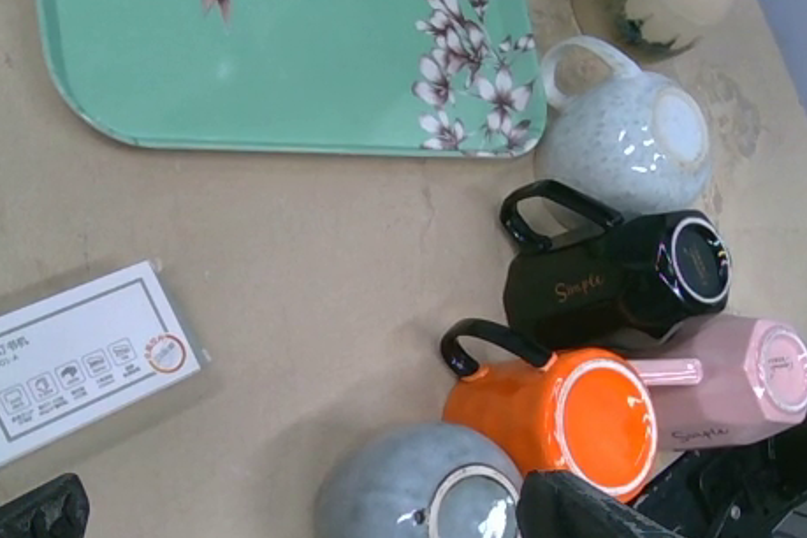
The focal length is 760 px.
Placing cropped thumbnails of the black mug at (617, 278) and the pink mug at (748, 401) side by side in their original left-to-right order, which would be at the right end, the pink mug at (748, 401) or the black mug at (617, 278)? the pink mug
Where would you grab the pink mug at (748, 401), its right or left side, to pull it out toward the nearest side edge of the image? right
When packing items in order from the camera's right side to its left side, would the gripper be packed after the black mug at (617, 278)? yes
